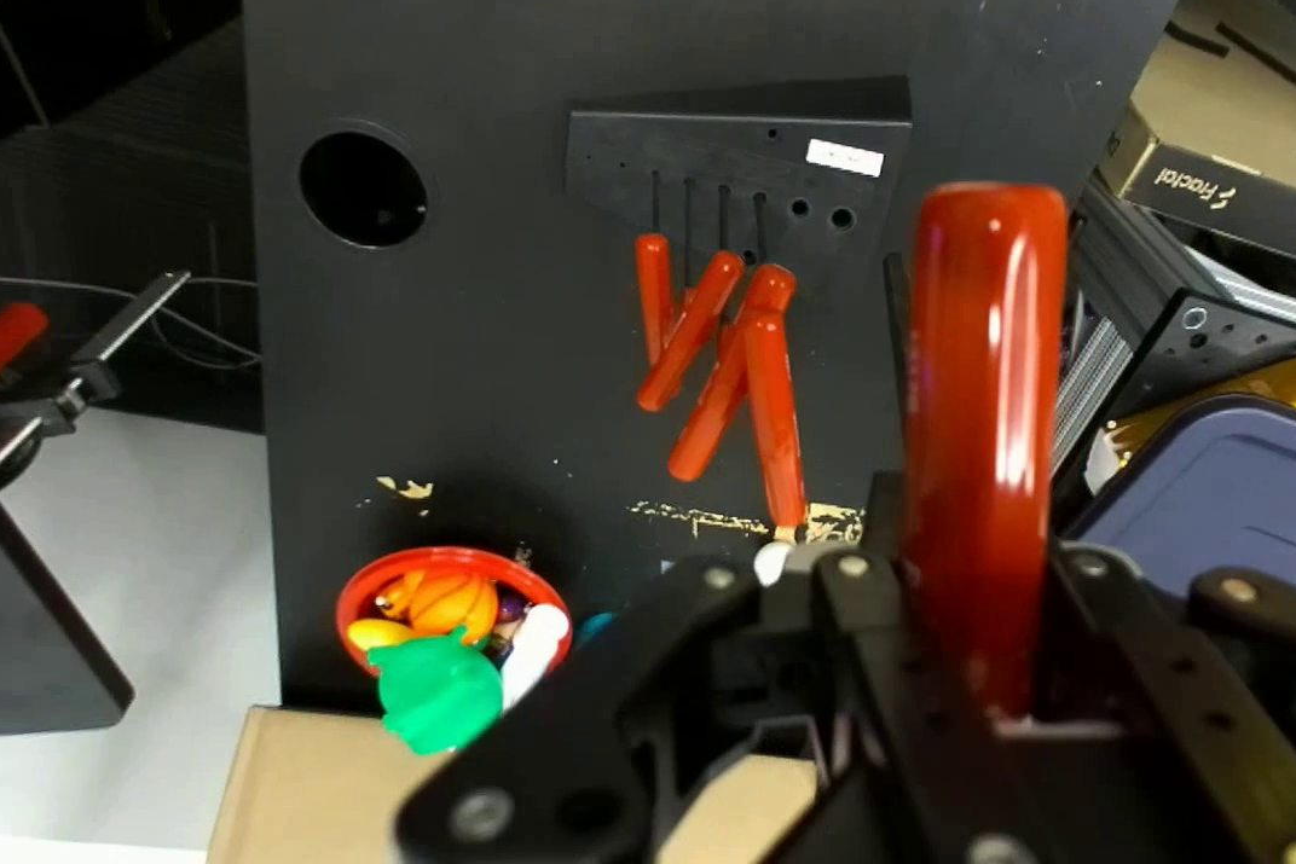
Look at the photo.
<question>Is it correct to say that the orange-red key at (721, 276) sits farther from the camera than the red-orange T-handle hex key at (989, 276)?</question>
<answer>yes</answer>
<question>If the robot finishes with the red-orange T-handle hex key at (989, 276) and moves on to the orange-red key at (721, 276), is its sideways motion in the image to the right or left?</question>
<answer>left</answer>
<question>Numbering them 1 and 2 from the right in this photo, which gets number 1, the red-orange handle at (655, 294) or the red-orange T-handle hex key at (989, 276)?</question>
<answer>the red-orange T-handle hex key</answer>
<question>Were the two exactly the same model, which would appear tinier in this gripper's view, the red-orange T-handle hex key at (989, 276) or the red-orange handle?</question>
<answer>the red-orange handle</answer>
